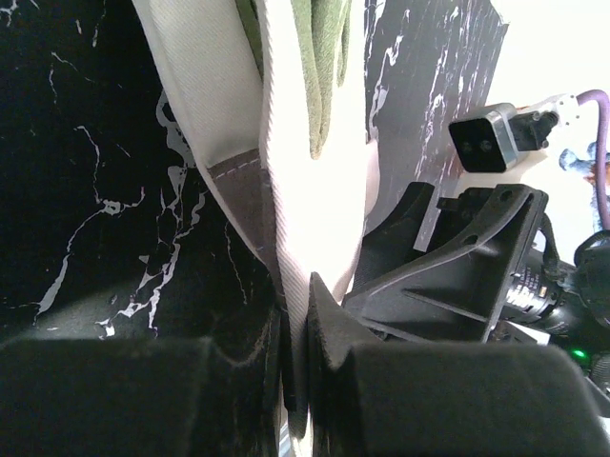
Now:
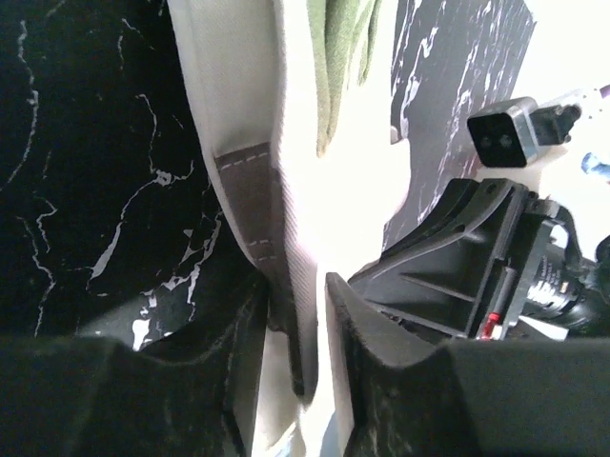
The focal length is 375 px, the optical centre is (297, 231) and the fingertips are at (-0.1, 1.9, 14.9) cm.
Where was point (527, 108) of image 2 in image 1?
[506, 113]
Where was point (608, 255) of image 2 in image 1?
[585, 260]
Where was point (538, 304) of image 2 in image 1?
[517, 308]
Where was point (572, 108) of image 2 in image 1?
[549, 114]
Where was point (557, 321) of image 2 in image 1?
[537, 325]
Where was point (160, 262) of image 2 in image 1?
[115, 290]
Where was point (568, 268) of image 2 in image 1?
[546, 272]
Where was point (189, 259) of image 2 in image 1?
[147, 285]
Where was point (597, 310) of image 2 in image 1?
[576, 314]
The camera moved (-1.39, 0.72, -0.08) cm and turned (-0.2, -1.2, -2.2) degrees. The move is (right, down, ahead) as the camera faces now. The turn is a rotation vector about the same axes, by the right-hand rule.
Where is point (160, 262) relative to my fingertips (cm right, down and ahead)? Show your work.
Same point in image 1: (115, 290)
Lens distortion: small
Corrected for the turn = (115, 290) rotated by (0.2, 1.2, 2.2) degrees = (123, 281)
Parallax in x = 123 - 160 = -37 px
Pixels from centre = 123 - 297 = -174 px
Depth = (focal length * move right - pixels from centre * move ahead) / parallax = (375 * (-1.39) - (-174) * (-0.08)) / (-37) = (-521.25 - 13.92) / (-37) = -535.17 / (-37) = 14.5 cm
Right of the camera = (x - centre x) * depth / focal length = (160 - 297) * 14.5 / 375 = -5.3 cm
Down from the camera = (y - centre y) * depth / focal length = (262 - 231) * 14.5 / 375 = 1.2 cm
From the fingertips = (right, down, depth) - fingertips = (-5.3, 1.2, 14.5) - (-0.1, 1.9, 14.9) = (-5.2, -0.7, -0.4) cm
Between the fingers? no
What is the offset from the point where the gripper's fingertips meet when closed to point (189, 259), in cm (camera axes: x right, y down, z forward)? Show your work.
Same point in image 1: (147, 285)
Lens distortion: small
Corrected for the turn = (147, 285) rotated by (0.2, 1.2, 2.2) degrees = (154, 278)
Parallax in x = 154 - 189 = -35 px
Pixels from centre = 154 - 297 = -143 px
Depth = (focal length * move right - pixels from centre * move ahead) / parallax = (375 * (-1.39) - (-143) * (-0.08)) / (-35) = (-521.25 - 11.44) / (-35) = -532.69 / (-35) = 15.2 cm
Right of the camera = (x - centre x) * depth / focal length = (189 - 297) * 15.2 / 375 = -4.4 cm
Down from the camera = (y - centre y) * depth / focal length = (259 - 231) * 15.2 / 375 = 1.1 cm
From the fingertips = (right, down, depth) - fingertips = (-4.4, 1.1, 15.2) - (-0.1, 1.9, 14.9) = (-4.3, -0.8, 0.3) cm
Between the fingers? maybe
